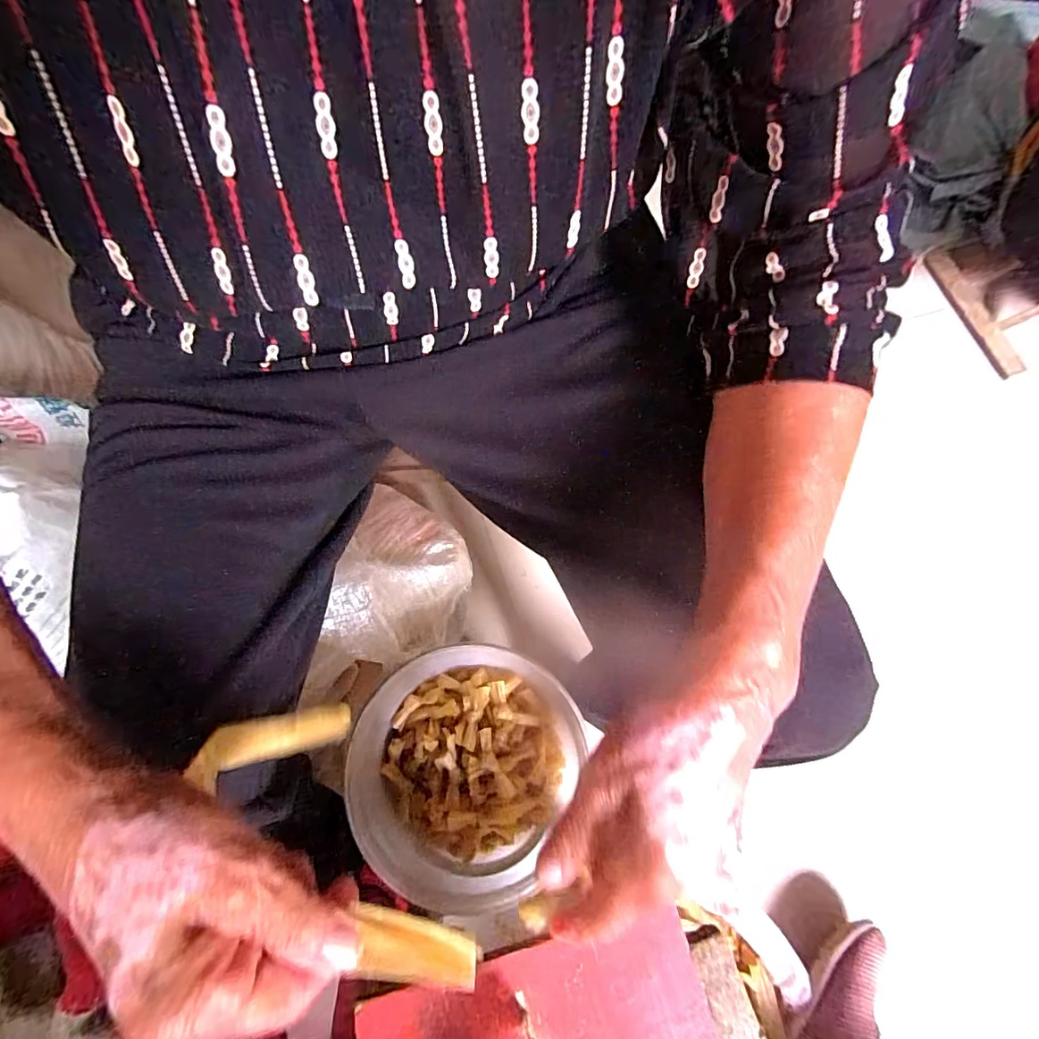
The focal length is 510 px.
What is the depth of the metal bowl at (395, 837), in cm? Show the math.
Edges: (465, 644), (465, 916)
True span ≈ 29.8 cm
Apparent span = 916 - 644 = 272 px
Depth = focal length * true span / apparent span = 510 * 29.8 / 272 = 55.9 cm
